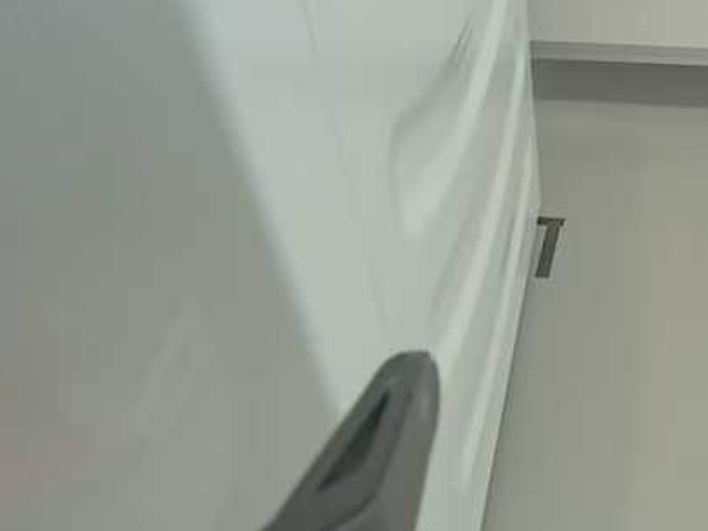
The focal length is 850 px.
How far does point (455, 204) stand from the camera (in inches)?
17.88

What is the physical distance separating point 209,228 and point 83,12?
0.062 metres

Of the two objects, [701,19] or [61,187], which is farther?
[701,19]

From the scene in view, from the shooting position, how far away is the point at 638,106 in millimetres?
938

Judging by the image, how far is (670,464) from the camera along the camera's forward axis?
560 millimetres

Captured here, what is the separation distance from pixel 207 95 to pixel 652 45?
0.714 m

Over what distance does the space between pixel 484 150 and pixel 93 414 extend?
11.51 inches

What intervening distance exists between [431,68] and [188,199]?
0.632 ft

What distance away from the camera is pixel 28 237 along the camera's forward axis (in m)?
0.274

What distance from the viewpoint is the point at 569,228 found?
31.04 inches

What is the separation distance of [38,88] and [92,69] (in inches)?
0.65

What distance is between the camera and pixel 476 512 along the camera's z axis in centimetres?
51.9

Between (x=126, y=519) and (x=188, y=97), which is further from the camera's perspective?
(x=126, y=519)

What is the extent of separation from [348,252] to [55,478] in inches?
6.28

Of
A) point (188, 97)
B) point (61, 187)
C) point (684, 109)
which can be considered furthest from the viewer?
point (684, 109)

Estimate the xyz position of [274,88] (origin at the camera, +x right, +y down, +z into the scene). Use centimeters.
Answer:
(-2.0, -4.8, 24.8)

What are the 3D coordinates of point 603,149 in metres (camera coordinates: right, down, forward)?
(0.260, -0.128, 0.883)

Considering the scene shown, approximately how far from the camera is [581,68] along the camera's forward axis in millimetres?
1021

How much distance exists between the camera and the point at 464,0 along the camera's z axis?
1.565 ft

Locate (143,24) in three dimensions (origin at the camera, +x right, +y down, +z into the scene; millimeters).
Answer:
(-46, -55, 218)

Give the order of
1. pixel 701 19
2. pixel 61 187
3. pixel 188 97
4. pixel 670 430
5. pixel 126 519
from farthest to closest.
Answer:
1. pixel 701 19
2. pixel 670 430
3. pixel 126 519
4. pixel 61 187
5. pixel 188 97

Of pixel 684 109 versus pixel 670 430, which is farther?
pixel 684 109

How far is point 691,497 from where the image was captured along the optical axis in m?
0.536
